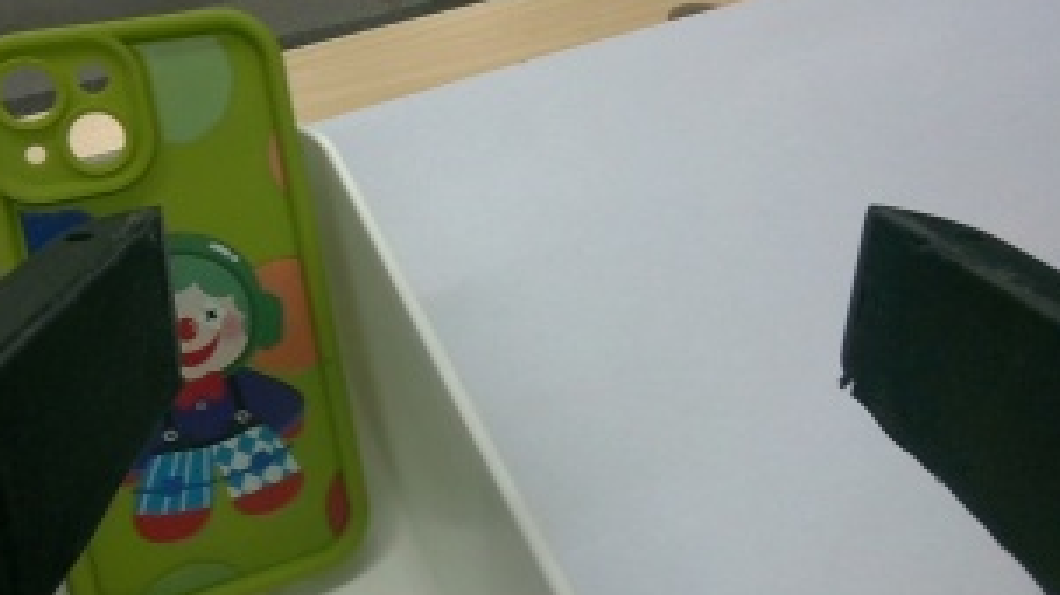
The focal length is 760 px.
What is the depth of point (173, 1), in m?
1.735
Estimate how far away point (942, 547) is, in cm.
22.5
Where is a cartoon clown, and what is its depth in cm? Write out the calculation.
Position in the image: (232, 421)
Edge pixels: (212, 510), (250, 268)
Size in the image = √((250 − 212)² + (510 − 268)²) = 245 px
Physical size ≈ 6.4 cm
Depth = focal length × physical size ÷ size in the image = 760 × 6.4 ÷ 245 = 19.9 cm
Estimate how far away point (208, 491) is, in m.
0.196
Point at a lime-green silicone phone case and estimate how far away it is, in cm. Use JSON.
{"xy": [236, 509], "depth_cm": 19.8}
